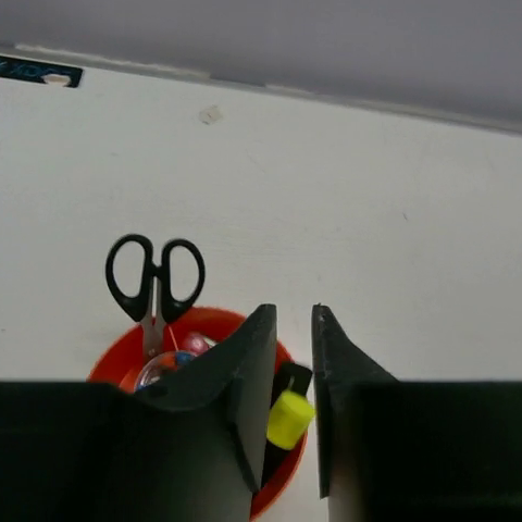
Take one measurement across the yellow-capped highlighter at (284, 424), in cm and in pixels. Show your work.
True size ≈ 3.6 cm
Edges: (273, 444), (302, 396)
Apparent size = sqrt((302 - 273)^2 + (444 - 396)^2) = 56 px
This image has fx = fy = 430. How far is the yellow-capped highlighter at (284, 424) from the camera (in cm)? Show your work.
Depth = focal length * true size / apparent size = 430 * 3.6 / 56 = 27.6 cm
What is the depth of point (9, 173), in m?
0.43
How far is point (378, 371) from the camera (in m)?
0.09
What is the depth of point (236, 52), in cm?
54.2
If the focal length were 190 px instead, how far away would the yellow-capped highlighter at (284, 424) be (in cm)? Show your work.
Depth = focal length * true size / apparent size = 190 * 3.6 / 56 = 12.2 cm
